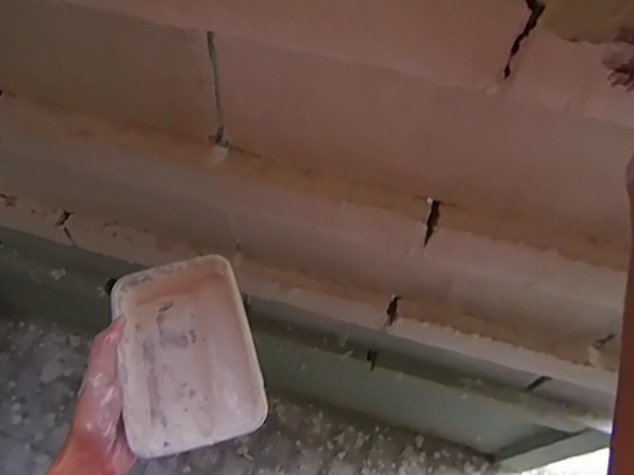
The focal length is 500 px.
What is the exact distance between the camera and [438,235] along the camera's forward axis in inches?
24.60

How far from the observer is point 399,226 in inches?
25.74

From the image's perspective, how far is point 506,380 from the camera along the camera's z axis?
3.440 feet

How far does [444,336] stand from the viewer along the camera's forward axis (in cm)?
84.5

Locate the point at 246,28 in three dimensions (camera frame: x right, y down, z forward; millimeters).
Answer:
(-68, -199, 469)

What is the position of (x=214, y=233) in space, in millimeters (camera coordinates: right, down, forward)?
(-179, -7, 857)

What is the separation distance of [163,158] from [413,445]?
124.6cm

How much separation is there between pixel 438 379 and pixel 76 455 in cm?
84.0

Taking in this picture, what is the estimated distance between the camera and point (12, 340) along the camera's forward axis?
5.002 feet

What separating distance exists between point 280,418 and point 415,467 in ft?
1.43

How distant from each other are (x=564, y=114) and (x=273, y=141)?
0.32 meters

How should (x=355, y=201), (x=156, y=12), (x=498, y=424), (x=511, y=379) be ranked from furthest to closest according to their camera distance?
(x=498, y=424)
(x=511, y=379)
(x=355, y=201)
(x=156, y=12)

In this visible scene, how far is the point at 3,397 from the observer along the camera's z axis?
1.45 meters

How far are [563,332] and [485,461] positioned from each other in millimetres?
947

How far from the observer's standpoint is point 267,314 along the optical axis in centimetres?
112.5

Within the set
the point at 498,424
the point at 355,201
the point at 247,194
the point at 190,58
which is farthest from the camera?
the point at 498,424

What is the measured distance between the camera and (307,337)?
112.4cm

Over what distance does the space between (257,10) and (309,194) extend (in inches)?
10.42

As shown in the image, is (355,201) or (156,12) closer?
(156,12)

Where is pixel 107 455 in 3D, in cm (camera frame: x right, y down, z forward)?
(-17.0, 17.6, 39.2)

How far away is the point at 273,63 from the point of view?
501mm

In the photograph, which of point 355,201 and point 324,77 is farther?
point 355,201

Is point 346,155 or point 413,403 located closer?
point 346,155
